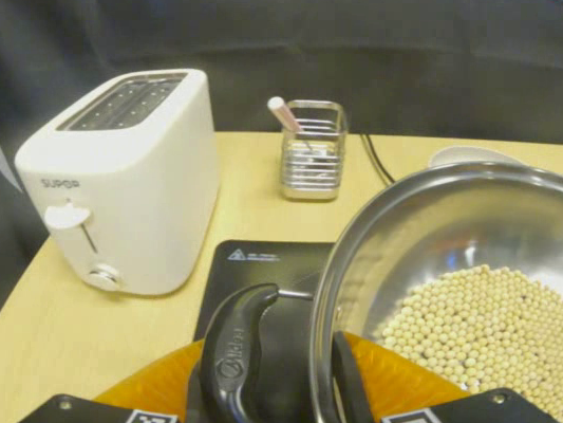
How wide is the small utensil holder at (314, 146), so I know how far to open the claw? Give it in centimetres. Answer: Roughly 7.9cm.
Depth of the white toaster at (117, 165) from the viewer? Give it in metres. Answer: I'd say 0.203m.
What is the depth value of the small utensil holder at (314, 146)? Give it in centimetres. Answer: Roughly 42.0cm from the viewpoint.
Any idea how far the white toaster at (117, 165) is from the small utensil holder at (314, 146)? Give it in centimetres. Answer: Around 26.4cm, point to point.
